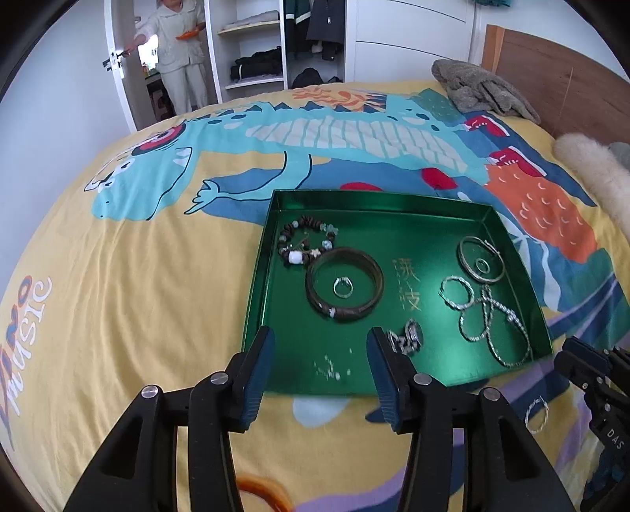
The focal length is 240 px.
Looking at the spot at (x=478, y=256) and the spot at (x=378, y=444), the one further back is the spot at (x=478, y=256).
The camera sees the spot at (x=239, y=375) at a depth of 0.08 m.
The distance from the camera to the spot at (x=275, y=225) is 0.27 m.
